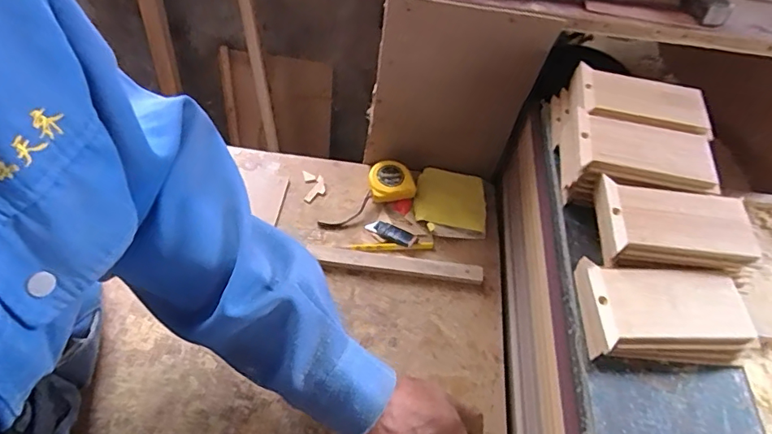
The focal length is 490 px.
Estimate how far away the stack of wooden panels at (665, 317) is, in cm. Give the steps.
Opposite edges: (579, 308), (750, 316)
Physical span ≈ 13.2 cm
Span in pixels = √((750 − 579)² + (316 − 308)²) = 171 px
Depth = focal length × physical span / span in pixels = 490 × 13.2 / 171 = 37.8 cm
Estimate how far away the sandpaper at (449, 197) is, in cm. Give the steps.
Opposite edges: (413, 199), (486, 213)
Physical span ≈ 9.7 cm
Span in pixels = √((486 − 413)² + (213 − 199)²) = 74 px
Depth = focal length × physical span / span in pixels = 490 × 9.7 / 74 = 64.2 cm
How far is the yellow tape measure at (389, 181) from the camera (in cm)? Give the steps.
Opposite edges: (368, 182), (415, 182)
Physical span ≈ 6.1 cm
Span in pixels = 415 − 368 = 47 px
Depth = focal length × physical span / span in pixels = 490 × 6.1 / 47 = 63.6 cm
